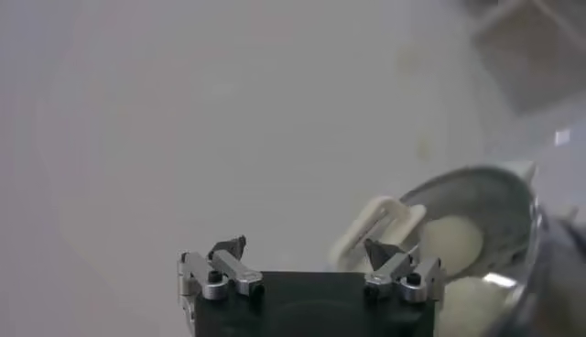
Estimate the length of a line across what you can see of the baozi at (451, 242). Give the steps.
Actual span ≈ 7.7 cm
Opposite edges: (427, 223), (474, 261)
Span in pixels = √((474 - 427)² + (261 - 223)²) = 60 px
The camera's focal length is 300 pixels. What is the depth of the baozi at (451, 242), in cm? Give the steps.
Distance = focal length · actual span / span in pixels = 300 · 7.7 / 60 = 38.5 cm
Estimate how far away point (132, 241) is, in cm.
59.0
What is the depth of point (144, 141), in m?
0.61
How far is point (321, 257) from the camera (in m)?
0.66
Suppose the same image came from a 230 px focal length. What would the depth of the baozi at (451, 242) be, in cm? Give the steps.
Distance = focal length · actual span / span in pixels = 230 · 7.7 / 60 = 29.5 cm
